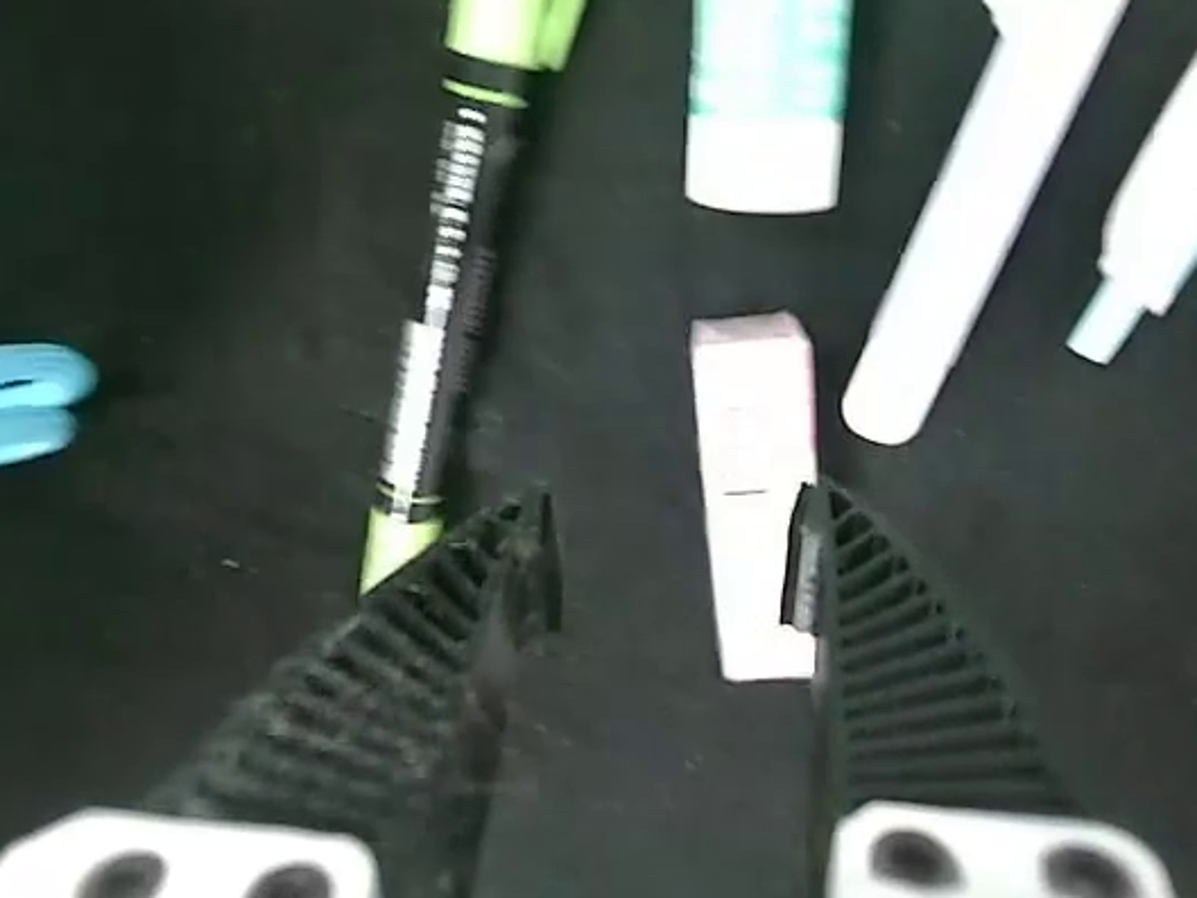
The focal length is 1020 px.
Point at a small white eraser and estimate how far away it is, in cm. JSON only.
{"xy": [750, 363], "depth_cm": 15.2}
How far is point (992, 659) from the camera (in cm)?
9.9
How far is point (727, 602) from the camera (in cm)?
16.6
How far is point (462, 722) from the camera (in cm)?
10.1
